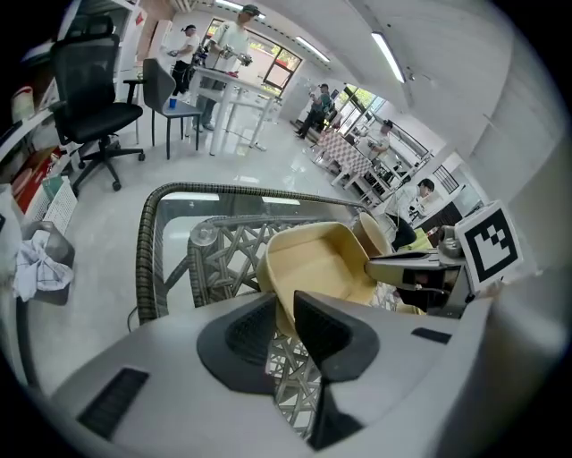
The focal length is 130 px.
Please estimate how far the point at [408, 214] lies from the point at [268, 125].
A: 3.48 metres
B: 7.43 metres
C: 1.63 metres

A

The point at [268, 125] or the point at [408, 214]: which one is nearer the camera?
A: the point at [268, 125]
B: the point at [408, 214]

B

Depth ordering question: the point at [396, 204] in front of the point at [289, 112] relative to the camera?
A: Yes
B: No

A

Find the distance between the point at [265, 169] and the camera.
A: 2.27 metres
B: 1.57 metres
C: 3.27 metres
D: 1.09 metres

B

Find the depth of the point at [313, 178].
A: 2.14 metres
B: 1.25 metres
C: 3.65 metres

A

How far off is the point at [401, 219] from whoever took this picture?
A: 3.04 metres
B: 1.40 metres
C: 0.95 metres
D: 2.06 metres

B

